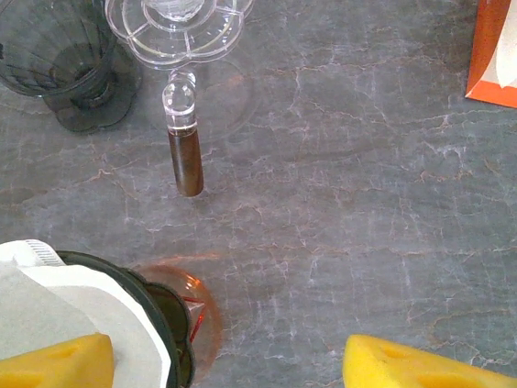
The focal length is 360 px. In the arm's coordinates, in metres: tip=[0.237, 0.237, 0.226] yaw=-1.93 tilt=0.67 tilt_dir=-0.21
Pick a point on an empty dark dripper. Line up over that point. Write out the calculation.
Empty dark dripper: at (54, 50)
Where the gripper would land: (257, 311)
Error right in the picture ~ -0.176 m
Error up in the picture ~ 0.228 m
Picture right, in the arm's axes = (cos(yaw), sin(yaw)) = (cos(-1.93), sin(-1.93)) = (-0.352, -0.936)
Picture up, in the arm's axes = (-sin(yaw), cos(yaw)) = (0.936, -0.352)
Move = error right * picture right + error up * picture up = -0.176 * (-0.352, -0.936) + 0.228 * (0.936, -0.352) = (0.275, 0.084) m
Goal = tip + move = (0.237, 0.237) + (0.275, 0.084) = (0.512, 0.321) m
Distance to move = sqrt(0.275**2 + 0.084**2) = 0.288 m
Lined up already (within 0.02 m)? 0.288 >= 0.02, so no
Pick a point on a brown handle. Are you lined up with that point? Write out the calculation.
Brown handle: at (187, 163)
Where the gripper would land: (257, 311)
Error right in the picture ~ -0.047 m
Error up in the picture ~ 0.107 m
Picture right, in the arm's axes = (cos(yaw), sin(yaw)) = (cos(-1.93), sin(-1.93)) = (-0.352, -0.936)
Picture up, in the arm's axes = (-sin(yaw), cos(yaw)) = (0.936, -0.352)
Move = error right * picture right + error up * picture up = -0.047 * (-0.352, -0.936) + 0.107 * (0.936, -0.352) = (0.117, 0.006) m
Goal = tip + move = (0.237, 0.237) + (0.117, 0.006) = (0.354, 0.243) m
Distance to move = sqrt(0.117**2 + 0.006**2) = 0.117 m
Lined up (within 0.02 m)? 0.117 >= 0.02, so no
